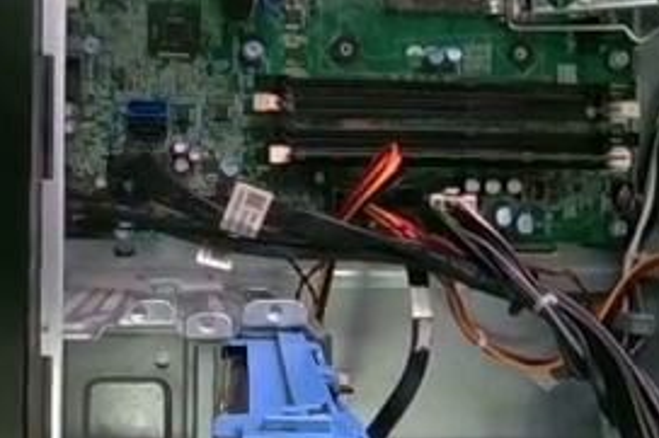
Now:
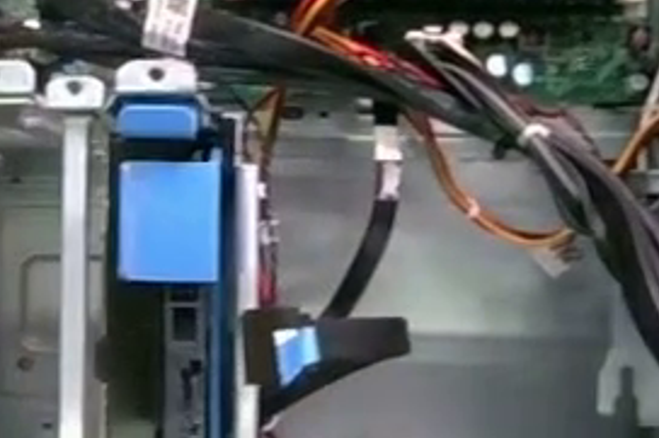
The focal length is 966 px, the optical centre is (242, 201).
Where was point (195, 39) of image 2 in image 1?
[266, 226]
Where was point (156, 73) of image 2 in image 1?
[275, 309]
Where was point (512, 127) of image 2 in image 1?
[528, 295]
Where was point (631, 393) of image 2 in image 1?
out of view
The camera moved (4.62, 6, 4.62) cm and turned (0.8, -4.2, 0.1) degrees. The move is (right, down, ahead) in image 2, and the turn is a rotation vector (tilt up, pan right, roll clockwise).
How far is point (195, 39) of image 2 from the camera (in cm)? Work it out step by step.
In image 1: (266, 226)
Lens distortion: small
Without the rotation = (266, 226) rotated by (-0.8, 4.2, -0.1) degrees = (337, 240)
Shift in y = 240 − 39 = 201 px
Pixels from centre = 240 − 201 = 39 px
Depth = (focal length × move down − pixels from centre × move ahead) / shift = (966 × 6 − 39 × 4.62) / 201 = (5796 − 180.18) / 201 = 5615.82 / 201 = 27.9 cm
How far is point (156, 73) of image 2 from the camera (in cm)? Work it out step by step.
In image 1: (275, 309)
Lens distortion: small
Without the rotation = (275, 309) rotated by (-0.8, 4.2, -0.1) degrees = (347, 323)
Shift in y = 323 − 73 = 250 px
Pixels from centre = 323 − 201 = 122 px
Depth = (focal length × move down − pixels from centre × move ahead) / shift = (966 × 6 − 122 × 4.62) / 250 = (5796 − 563.64) / 250 = 5232.36 / 250 = 20.9 cm
